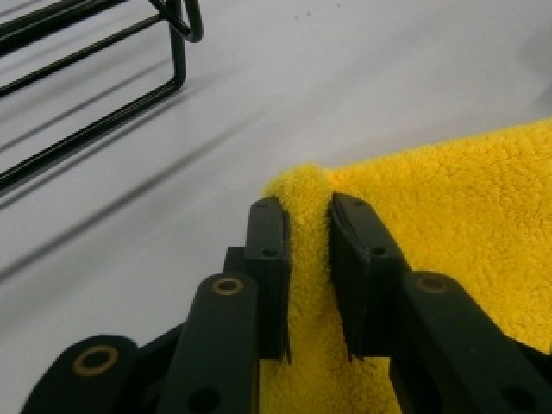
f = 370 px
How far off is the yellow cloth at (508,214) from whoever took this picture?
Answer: About 9.3 cm from the camera.
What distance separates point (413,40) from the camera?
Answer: I'd say 15.9 cm.
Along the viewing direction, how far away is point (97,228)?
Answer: Approximately 10.9 cm.
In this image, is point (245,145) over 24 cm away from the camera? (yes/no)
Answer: No.
